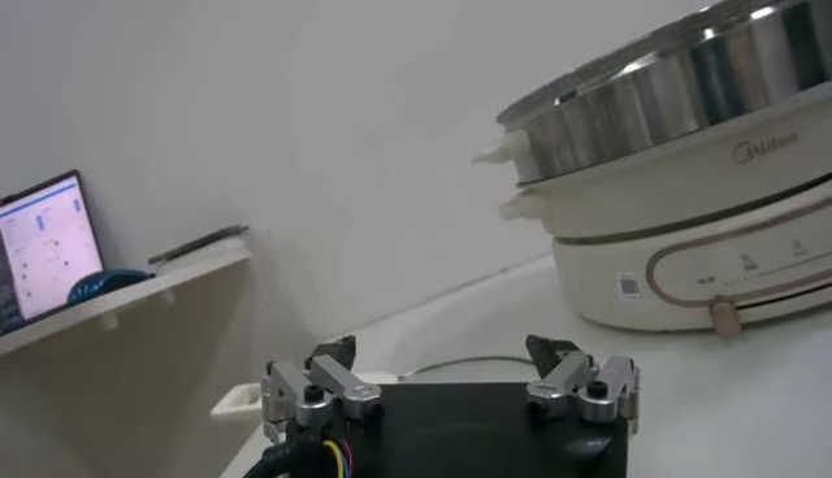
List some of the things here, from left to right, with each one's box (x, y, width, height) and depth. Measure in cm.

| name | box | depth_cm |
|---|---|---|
| laptop | [0, 171, 103, 164] | 81.3 |
| blue computer mouse | [68, 270, 85, 35] | 54.9 |
| white electric cooking pot | [477, 0, 355, 335] | 30.0 |

